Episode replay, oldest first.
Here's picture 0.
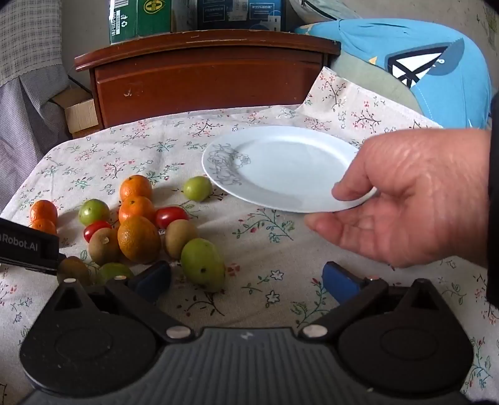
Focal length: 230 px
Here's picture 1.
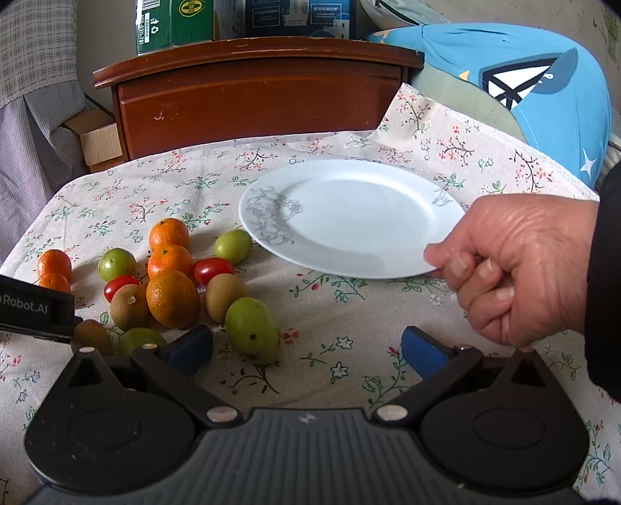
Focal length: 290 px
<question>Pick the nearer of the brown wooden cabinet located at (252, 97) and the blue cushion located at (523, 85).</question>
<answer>The blue cushion sits closer.</answer>
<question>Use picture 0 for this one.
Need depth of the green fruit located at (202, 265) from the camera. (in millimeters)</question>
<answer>The green fruit located at (202, 265) sits about 133 millimetres away.</answer>
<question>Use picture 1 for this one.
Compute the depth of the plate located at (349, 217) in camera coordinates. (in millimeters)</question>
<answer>248 millimetres.</answer>
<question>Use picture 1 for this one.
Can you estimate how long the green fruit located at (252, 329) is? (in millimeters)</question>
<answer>My estimate is 36 millimetres.</answer>
